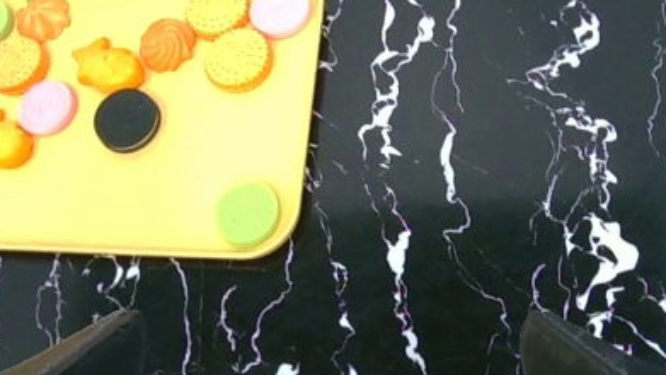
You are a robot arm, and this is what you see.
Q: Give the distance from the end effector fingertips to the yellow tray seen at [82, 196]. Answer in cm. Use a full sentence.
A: The gap from the gripper tips to the yellow tray seen at [82, 196] is around 36.2 centimetres.
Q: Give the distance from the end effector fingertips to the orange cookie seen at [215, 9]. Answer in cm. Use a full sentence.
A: The gap from the gripper tips to the orange cookie seen at [215, 9] is around 39.2 centimetres.
